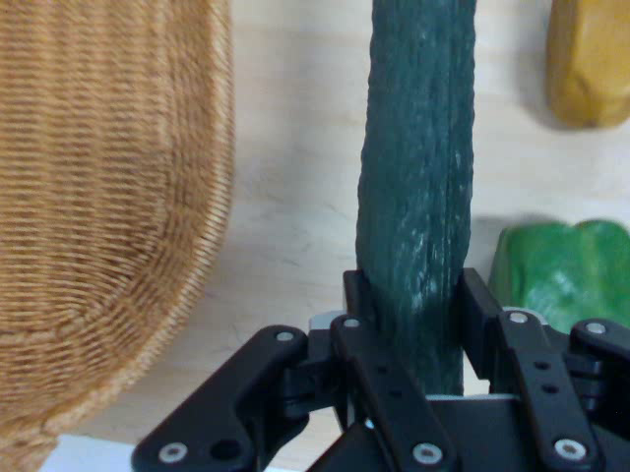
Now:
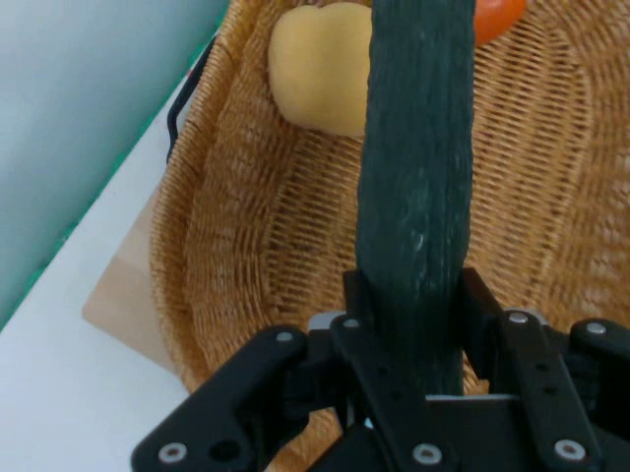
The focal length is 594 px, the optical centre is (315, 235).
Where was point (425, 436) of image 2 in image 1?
on the gripper
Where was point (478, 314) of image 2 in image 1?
on the gripper
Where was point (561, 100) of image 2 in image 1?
out of view
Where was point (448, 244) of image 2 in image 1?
moved
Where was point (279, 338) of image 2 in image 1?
on the gripper
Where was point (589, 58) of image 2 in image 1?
out of view
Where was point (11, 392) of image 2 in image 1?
out of view
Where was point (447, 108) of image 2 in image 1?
moved
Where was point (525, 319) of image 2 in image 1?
on the gripper
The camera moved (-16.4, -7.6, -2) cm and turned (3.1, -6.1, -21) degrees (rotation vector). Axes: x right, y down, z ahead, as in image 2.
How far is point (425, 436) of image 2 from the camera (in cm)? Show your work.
Match in image 1: it moves with the camera, so can't triangulate
Depth by eye ≈ 9.7 cm
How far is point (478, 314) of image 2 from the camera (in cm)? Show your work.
Match in image 1: it moves with the camera, so can't triangulate
Depth by eye ≈ 15.9 cm
